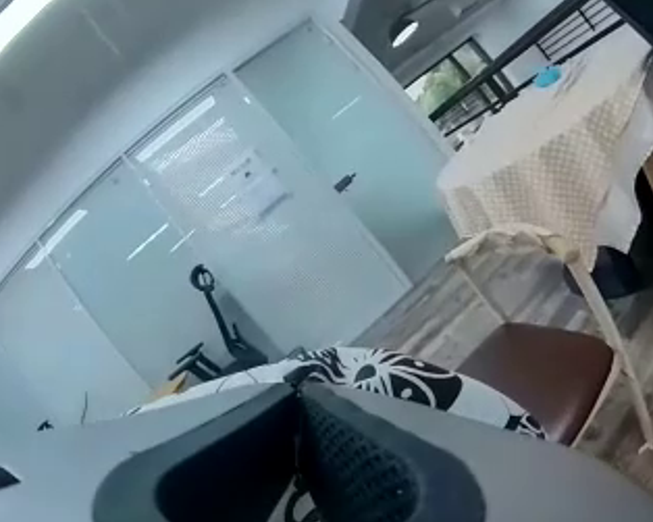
- depth check: the spot at (x=179, y=227) vs the spot at (x=398, y=23), which is farther
- The spot at (x=398, y=23).
- Give the 3D distance separating the spot at (x=196, y=157) and the spot at (x=146, y=277). No need to be exact.
- 4 ft.
- Give the depth of the spot at (x=344, y=342) relative to the camera. No need to be exact.
- 9 ft.
- From this vantage point, how far off is the spot at (x=196, y=157)? No need to be exact.
- 8 ft.
- please estimate depth for the spot at (x=77, y=92)
No need to be exact.
- 7 ft.
- Report the depth value at the spot at (x=146, y=277). No need to be exact.
- 8 ft.
- Depth to the spot at (x=73, y=321), please. No need to be exact.
- 7 ft.
- Roughly how far is the spot at (x=77, y=92) from the spot at (x=179, y=227) in the actual scene? No need to be exact.
- 5 ft.
